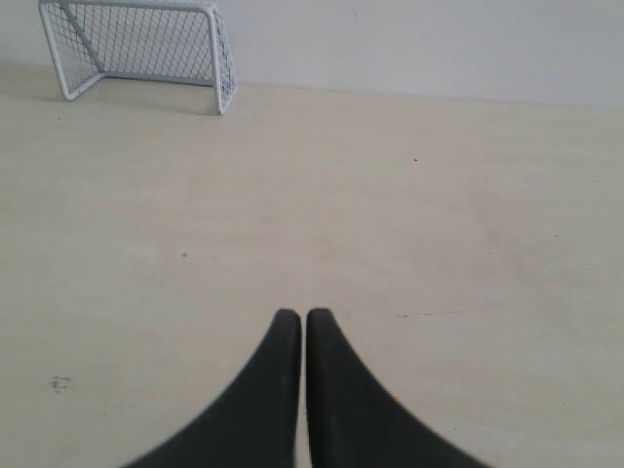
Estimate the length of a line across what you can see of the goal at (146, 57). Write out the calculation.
Real span ≈ 20.9 cm
Edge pixels: (52, 57), (231, 57)
Span in pixels = 231 - 52 = 179 px
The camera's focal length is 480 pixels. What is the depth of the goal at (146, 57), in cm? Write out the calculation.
Depth = focal length · real span / span in pixels = 480 · 20.9 / 179 = 56.0 cm
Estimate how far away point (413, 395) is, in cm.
29.3
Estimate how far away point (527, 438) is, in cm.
27.4
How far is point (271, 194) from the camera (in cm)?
45.6
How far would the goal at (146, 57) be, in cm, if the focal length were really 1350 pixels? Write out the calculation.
Depth = focal length · real span / span in pixels = 1350 · 20.9 / 179 = 157.6 cm
